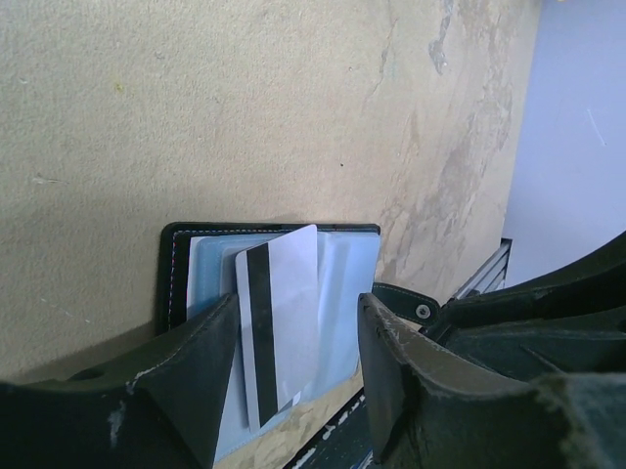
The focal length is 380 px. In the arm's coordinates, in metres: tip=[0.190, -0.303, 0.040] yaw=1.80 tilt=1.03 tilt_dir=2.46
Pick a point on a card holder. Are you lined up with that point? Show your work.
Card holder: pixel (197, 263)
Spot straight below the gripper: (261, 289)
Offset right in the image ≈ -0.026 m
Offset up in the image ≈ 0.019 m
Image right, in the arm's axes = (cos(yaw), sin(yaw)) = (cos(1.80), sin(1.80)) = (-0.227, 0.974)
Image up, in the arm's axes = (-sin(yaw), cos(yaw)) = (-0.974, -0.227)
Move = offset right × image right + offset up × image up = -0.026 × (-0.227, 0.974) + 0.019 × (-0.974, -0.227) = (-0.013, -0.030) m
Target = tip + move = (0.190, -0.303) + (-0.013, -0.030) = (0.177, -0.333) m
Distance to move = √((-0.013)² + (-0.030)²) = 0.033 m
Lined up (within 0.02 m)? 0.033 ≥ 0.02, so no
